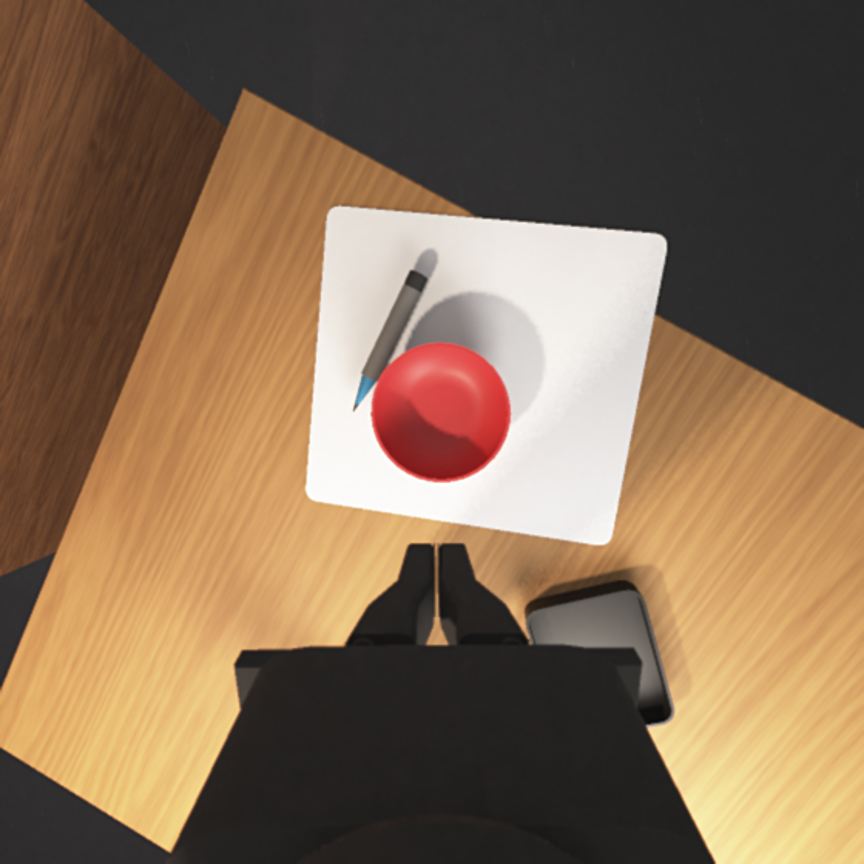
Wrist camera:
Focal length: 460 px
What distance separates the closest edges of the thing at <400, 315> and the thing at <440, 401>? 0.014 meters
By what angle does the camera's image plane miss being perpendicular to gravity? 11°
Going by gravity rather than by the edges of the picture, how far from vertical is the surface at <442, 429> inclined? 90°
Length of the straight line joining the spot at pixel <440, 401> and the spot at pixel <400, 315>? 0.084 meters
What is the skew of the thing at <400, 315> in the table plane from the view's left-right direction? 63°
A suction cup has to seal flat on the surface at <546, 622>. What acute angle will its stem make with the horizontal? 90°
